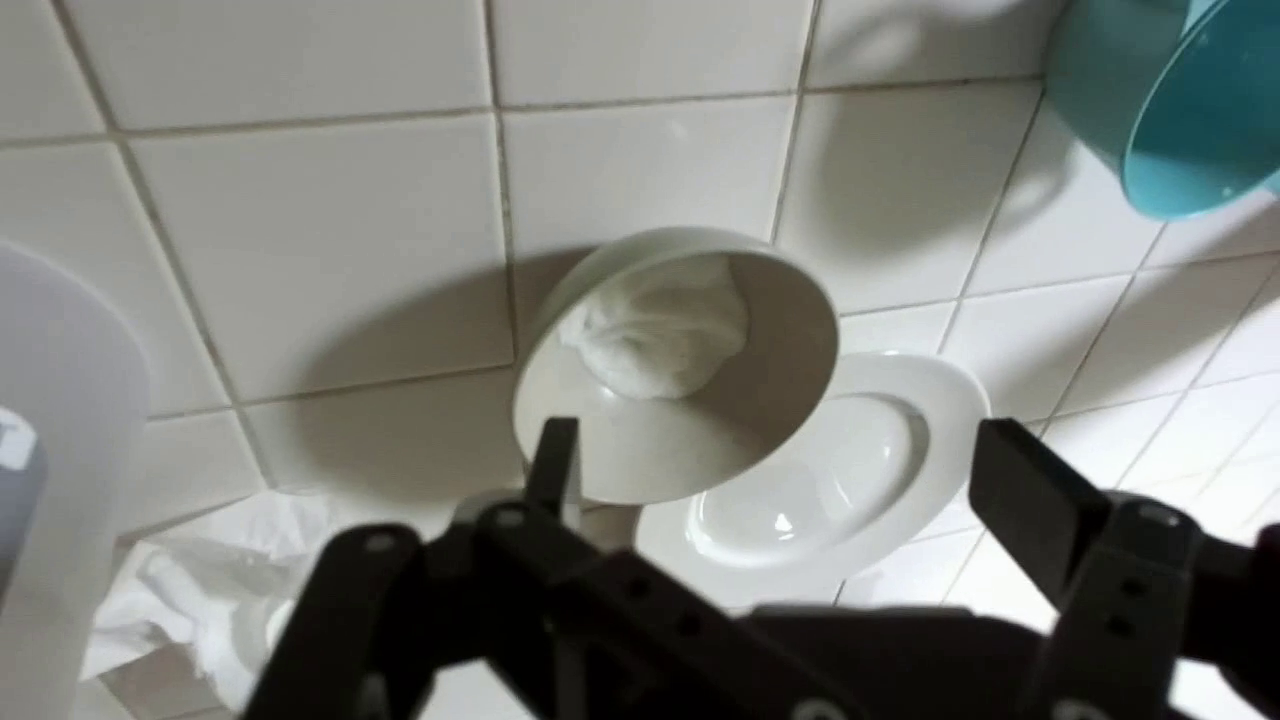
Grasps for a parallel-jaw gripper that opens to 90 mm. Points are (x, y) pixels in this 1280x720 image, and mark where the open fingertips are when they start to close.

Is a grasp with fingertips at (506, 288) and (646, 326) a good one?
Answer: Yes

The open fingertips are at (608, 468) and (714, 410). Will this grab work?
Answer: No

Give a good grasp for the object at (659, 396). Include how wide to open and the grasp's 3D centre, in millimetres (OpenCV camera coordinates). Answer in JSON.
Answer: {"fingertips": [[520, 239], [670, 348]], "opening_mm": 86, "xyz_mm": [-15, -24, 284]}

